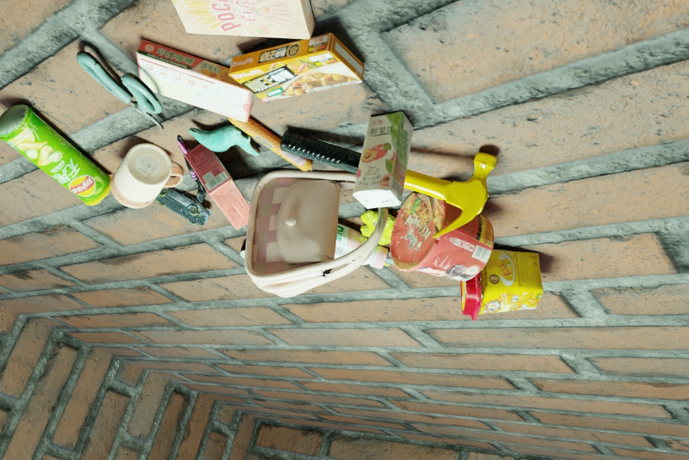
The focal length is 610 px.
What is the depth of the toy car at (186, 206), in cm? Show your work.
Edge pixels: (161, 190), (208, 218)
Real span across the view ≈ 10.6 cm
Span in pixels = √((208 − 161)² + (218 − 190)²) = 55 px
Distance = focal length × real span ÷ span in pixels = 610 × 10.6 ÷ 55 = 117.6 cm
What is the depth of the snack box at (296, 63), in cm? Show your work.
Edge pixels: (235, 80), (355, 55)
Real span across the view ≈ 14.9 cm
Span in pixels = √((355 − 235)² + (80 − 55)²) = 123 px
Distance = focal length × real span ÷ span in pixels = 610 × 14.9 ÷ 123 = 73.9 cm
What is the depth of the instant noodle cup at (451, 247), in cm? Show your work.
Edge pixels: (393, 226), (489, 257)
Real span across the view ≈ 15.3 cm
Span in pixels = √((489 − 393)² + (257 − 226)²) = 101 px
Distance = focal length × real span ÷ span in pixels = 610 × 15.3 ÷ 101 = 92.4 cm
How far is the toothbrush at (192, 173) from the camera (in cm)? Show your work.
Edge pixels: (180, 135), (203, 202)
Real span across the view ≈ 12.3 cm
Span in pixels = √((203 − 180)² + (202 − 135)²) = 71 px
Distance = focal length × real span ÷ span in pixels = 610 × 12.3 ÷ 71 = 105.7 cm
